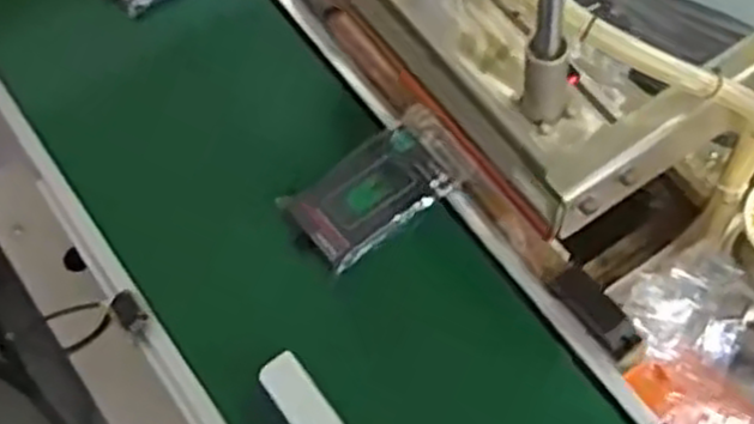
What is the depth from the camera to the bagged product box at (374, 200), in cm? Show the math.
Edges: (304, 239), (452, 137)
Real size across the line of sight ≈ 16.5 cm
Size in the image = sqrt((452 - 304)^2 + (239 - 137)^2) = 180 px
Focal length ≈ 880 px
Distance from the camera = focal length * real size / size in the image = 880 * 16.5 / 180 = 80.7 cm
